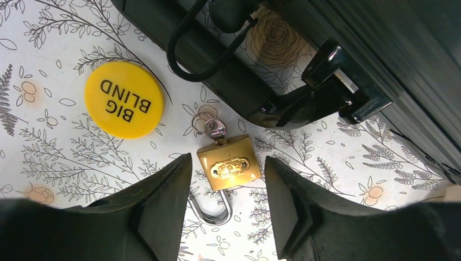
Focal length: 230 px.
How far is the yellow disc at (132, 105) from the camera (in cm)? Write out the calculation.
Physical span ≈ 5.0 cm
Edges: (89, 76), (158, 123)
Apparent span = √((158 - 89)² + (123 - 76)²) = 83 px
Distance = focal length × physical span / apparent span = 230 × 5.0 / 83 = 13.9 cm
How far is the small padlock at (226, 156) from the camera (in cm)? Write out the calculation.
Physical span ≈ 4.8 cm
Edges: (212, 118), (237, 185)
Apparent span = √((237 - 212)² + (185 - 118)²) = 72 px
Distance = focal length × physical span / apparent span = 230 × 4.8 / 72 = 15.3 cm
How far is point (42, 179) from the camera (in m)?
0.173
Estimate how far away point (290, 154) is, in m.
0.164
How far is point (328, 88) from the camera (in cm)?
10.6
